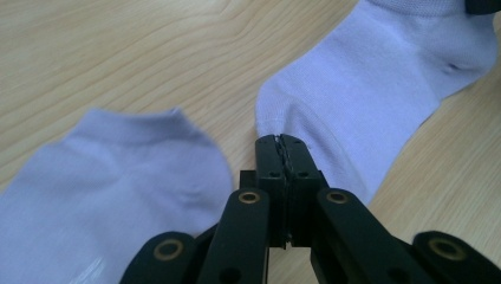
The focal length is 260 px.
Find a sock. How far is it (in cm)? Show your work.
Pixel: (353, 97)
Opposite edges: (329, 33), (425, 120)
Size in pixels = √((425 - 329)² + (120 - 33)²) = 130 px
True size ≈ 8.8 cm
Depth = focal length × true size / size in pixels = 260 × 8.8 / 130 = 17.6 cm
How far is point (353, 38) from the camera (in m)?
0.179
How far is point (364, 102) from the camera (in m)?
0.170
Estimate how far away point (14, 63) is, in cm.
16.3
